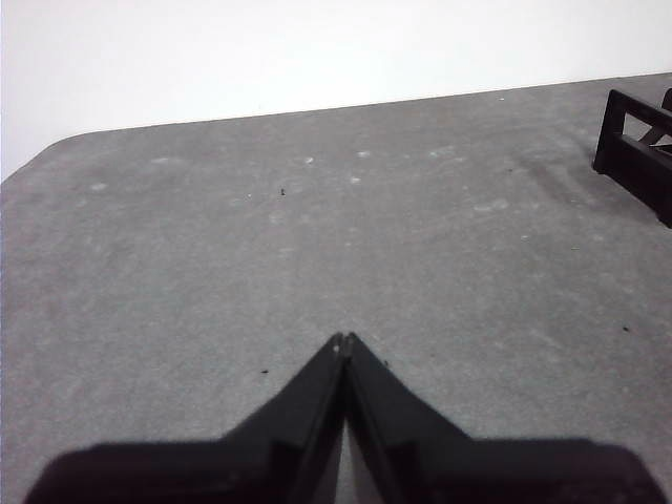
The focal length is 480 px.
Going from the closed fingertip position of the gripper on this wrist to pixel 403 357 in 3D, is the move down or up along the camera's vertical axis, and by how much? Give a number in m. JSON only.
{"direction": "down", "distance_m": 0.033}

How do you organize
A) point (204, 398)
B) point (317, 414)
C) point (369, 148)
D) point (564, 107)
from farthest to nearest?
1. point (564, 107)
2. point (369, 148)
3. point (204, 398)
4. point (317, 414)

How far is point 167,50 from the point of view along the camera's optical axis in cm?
66.7

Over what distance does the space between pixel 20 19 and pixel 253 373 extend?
2.074ft

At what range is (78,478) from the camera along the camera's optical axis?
53 millimetres

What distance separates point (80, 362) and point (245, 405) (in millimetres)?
121

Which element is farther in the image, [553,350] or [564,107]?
[564,107]

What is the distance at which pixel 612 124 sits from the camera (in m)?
0.443

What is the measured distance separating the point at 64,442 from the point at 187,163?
39.6 centimetres

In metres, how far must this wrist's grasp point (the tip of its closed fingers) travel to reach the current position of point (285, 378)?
0.167

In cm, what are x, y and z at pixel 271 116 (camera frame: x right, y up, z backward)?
(-11.0, 20.7, -72.4)

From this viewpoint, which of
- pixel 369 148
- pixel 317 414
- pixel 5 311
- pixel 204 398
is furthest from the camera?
pixel 369 148

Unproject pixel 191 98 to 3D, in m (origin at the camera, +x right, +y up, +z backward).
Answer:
(-0.224, 0.228, -0.705)

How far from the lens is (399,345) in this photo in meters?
0.294

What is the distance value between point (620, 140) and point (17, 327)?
518mm

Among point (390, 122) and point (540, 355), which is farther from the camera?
point (390, 122)

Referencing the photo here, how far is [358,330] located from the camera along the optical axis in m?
0.309

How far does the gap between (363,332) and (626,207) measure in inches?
10.45

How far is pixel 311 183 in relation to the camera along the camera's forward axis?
51.0cm

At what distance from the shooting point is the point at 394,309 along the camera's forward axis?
32.4cm

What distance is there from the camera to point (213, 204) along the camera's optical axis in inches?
19.02

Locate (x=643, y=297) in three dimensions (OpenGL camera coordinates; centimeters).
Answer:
(19.5, -2.9, -31.3)

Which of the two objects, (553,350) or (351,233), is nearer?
(553,350)

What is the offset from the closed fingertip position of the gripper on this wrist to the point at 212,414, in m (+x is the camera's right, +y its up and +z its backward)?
(-0.073, -0.059, -0.140)

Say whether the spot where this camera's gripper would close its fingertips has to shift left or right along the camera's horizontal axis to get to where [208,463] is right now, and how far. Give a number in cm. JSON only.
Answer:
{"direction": "left", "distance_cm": 1.6}

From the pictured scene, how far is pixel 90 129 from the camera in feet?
2.345

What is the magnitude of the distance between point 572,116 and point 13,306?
24.91 inches
